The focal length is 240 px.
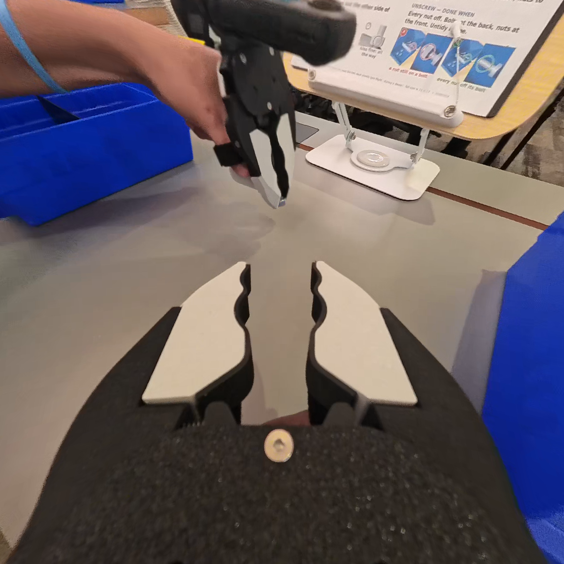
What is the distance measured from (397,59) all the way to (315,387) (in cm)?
40.9

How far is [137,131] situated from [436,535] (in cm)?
45.8

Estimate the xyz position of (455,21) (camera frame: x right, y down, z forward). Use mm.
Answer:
(195, -292, 265)

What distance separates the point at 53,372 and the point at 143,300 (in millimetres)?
91

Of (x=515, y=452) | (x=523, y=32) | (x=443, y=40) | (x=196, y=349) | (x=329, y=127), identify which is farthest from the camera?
(x=329, y=127)

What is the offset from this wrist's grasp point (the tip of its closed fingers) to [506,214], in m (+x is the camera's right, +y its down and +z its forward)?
(0.361, -0.099, 0.237)

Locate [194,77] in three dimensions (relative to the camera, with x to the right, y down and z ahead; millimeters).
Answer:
(-81, -189, 218)

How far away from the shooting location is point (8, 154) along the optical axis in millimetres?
254

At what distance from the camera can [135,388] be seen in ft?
0.209

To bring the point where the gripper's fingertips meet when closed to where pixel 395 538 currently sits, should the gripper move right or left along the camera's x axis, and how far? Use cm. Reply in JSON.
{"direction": "right", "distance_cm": 1.9}

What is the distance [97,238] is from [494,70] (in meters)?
0.506

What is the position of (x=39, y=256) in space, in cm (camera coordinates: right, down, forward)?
(-29.3, -3.1, 28.5)

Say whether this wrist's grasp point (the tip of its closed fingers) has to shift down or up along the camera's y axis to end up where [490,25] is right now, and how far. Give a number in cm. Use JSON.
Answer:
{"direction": "up", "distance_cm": 26.5}

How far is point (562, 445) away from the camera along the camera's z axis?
0.382ft

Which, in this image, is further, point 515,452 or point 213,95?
point 213,95

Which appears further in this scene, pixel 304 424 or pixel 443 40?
pixel 443 40

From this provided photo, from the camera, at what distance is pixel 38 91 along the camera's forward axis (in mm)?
218

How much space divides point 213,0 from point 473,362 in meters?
0.375

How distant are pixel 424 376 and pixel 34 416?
0.903ft

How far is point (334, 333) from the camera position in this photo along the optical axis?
82mm

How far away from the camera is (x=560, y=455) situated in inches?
4.53

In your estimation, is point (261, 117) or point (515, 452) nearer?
point (515, 452)

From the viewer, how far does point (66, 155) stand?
0.293 metres

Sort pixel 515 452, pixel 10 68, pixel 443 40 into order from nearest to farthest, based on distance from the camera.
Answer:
pixel 515 452 → pixel 10 68 → pixel 443 40

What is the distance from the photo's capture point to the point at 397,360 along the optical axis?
0.236 feet

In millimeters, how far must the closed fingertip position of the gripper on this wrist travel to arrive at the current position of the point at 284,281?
136

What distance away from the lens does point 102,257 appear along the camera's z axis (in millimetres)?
289
